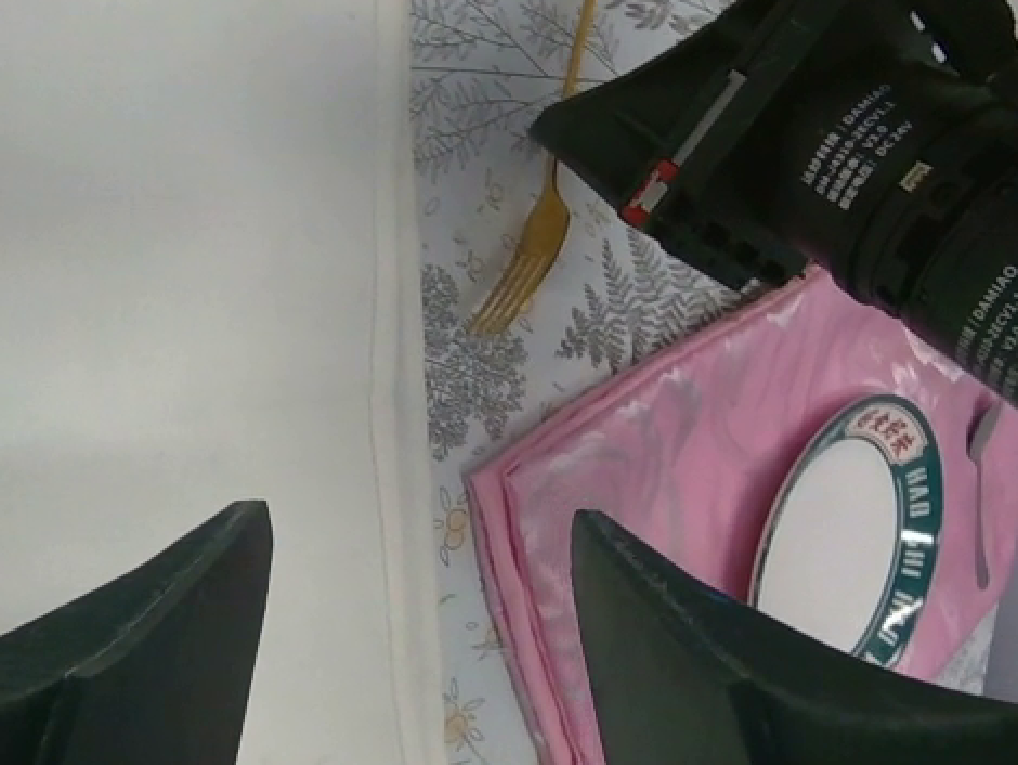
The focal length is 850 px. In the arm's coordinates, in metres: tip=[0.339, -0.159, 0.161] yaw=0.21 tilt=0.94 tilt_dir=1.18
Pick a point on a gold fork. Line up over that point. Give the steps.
Gold fork: at (544, 228)
Going straight down, the gripper lands at: (145, 427)
Error right in the picture ≈ 0.159 m
Error up in the picture ≈ 0.065 m
Picture right, in the arm's axes = (cos(yaw), sin(yaw)) = (cos(0.21), sin(0.21)) = (0.978, 0.208)
Picture up, in the arm's axes = (-sin(yaw), cos(yaw)) = (-0.208, 0.978)
Move = error right × picture right + error up × picture up = 0.159 × (0.978, 0.208) + 0.065 × (-0.208, 0.978) = (0.142, 0.097) m
Goal = tip + move = (0.339, -0.159) + (0.142, 0.097) = (0.481, -0.062) m
Length of the move = √(0.142² + 0.097²) = 0.172 m
Lined up already (within 0.02 m)? 0.172 ≥ 0.02, so no
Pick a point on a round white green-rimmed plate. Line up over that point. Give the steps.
Round white green-rimmed plate: at (854, 534)
Going straight down, the gripper lands at: (145, 427)
Error right in the picture ≈ 0.415 m
Error up in the picture ≈ -0.102 m
Picture right, in the arm's axes = (cos(yaw), sin(yaw)) = (cos(0.21), sin(0.21)) = (0.978, 0.208)
Picture up, in the arm's axes = (-sin(yaw), cos(yaw)) = (-0.208, 0.978)
Move = error right × picture right + error up × picture up = 0.415 × (0.978, 0.208) + (-0.102) × (-0.208, 0.978) = (0.427, -0.013) m
Goal = tip + move = (0.339, -0.159) + (0.427, -0.013) = (0.766, -0.172) m
Length of the move = √(0.427² + (-0.013)²) = 0.427 m
Lined up already (within 0.02 m)? 0.427 ≥ 0.02, so no
